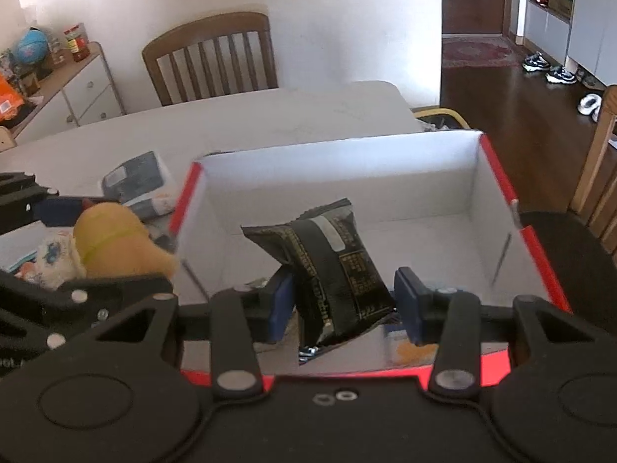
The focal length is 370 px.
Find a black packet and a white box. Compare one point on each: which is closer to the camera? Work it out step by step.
Black packet: pixel (343, 297), depth ≈ 13.4 cm
White box: pixel (431, 205), depth ≈ 38.9 cm
Compare the depths: 13.4 < 38.9
Closer to the camera: black packet
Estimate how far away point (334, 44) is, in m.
1.268
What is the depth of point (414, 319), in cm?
10.4
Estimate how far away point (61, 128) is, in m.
0.915
